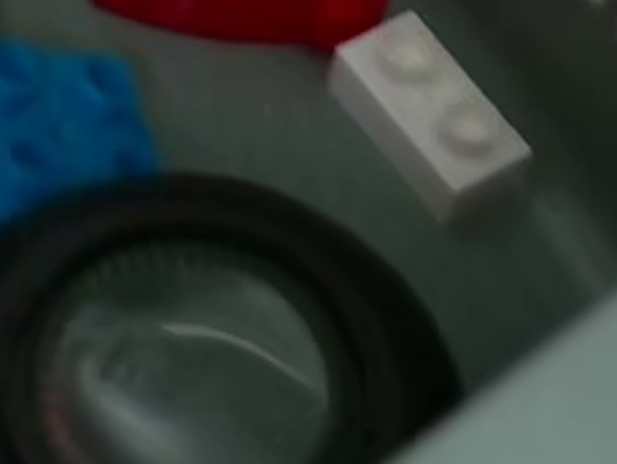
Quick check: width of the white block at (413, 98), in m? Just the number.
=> 0.017
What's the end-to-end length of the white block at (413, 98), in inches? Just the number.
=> 1.3
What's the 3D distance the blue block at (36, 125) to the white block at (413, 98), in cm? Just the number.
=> 6.1
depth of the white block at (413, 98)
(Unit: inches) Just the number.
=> 10.3
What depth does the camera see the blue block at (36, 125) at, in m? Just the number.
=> 0.246
